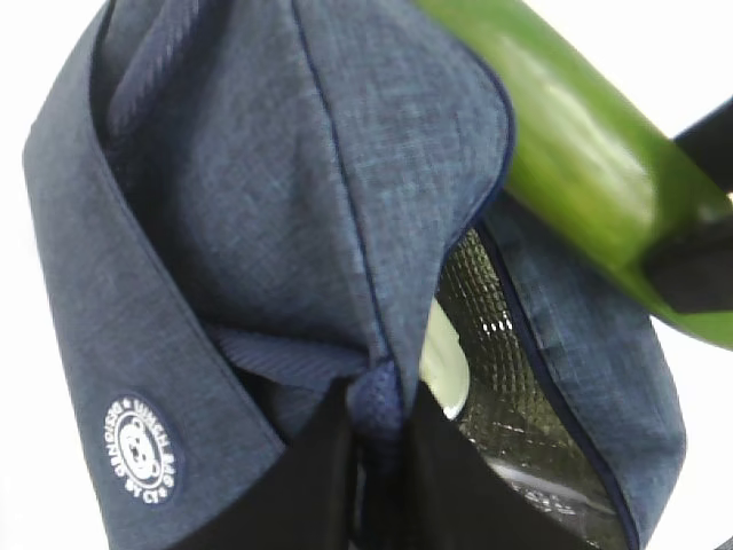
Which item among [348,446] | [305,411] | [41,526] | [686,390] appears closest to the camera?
[348,446]

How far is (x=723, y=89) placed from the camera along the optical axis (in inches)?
14.97

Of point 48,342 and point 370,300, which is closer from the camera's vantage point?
point 370,300

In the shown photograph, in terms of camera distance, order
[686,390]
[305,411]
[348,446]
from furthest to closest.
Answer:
1. [686,390]
2. [305,411]
3. [348,446]

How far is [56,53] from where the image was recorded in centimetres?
32.8

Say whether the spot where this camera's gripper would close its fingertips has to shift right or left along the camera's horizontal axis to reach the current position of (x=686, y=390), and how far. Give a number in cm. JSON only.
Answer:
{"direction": "right", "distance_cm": 21.2}

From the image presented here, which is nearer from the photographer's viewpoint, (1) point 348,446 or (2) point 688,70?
(1) point 348,446

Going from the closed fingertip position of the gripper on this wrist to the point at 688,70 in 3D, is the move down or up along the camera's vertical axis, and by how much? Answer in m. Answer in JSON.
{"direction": "up", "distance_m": 0.159}

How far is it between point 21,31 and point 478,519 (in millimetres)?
370

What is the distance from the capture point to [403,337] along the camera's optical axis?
9.9 centimetres

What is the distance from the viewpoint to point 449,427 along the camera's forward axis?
0.095 meters

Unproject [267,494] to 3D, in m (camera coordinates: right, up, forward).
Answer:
(-0.013, -0.031, 0.074)

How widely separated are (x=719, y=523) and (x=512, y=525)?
0.391 meters

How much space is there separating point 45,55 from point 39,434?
0.690 feet

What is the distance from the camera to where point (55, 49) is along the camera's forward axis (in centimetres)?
32.9

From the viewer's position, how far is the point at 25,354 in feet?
0.964

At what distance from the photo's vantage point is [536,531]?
6.7 cm

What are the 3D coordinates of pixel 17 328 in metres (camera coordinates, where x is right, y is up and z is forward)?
(-0.181, -0.037, 0.295)

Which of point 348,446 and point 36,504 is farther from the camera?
point 36,504

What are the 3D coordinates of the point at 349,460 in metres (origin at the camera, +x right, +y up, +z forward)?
(-0.003, -0.033, 0.092)

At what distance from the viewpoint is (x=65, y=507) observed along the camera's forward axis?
0.931 ft

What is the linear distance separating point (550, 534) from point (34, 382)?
0.298 metres

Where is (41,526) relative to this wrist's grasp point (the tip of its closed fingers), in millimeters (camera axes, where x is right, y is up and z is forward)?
(-162, -101, 159)

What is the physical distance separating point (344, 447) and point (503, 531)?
0.030 metres

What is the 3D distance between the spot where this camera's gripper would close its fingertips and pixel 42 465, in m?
0.244

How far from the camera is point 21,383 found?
29.0 cm

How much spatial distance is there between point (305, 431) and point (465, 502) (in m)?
0.030
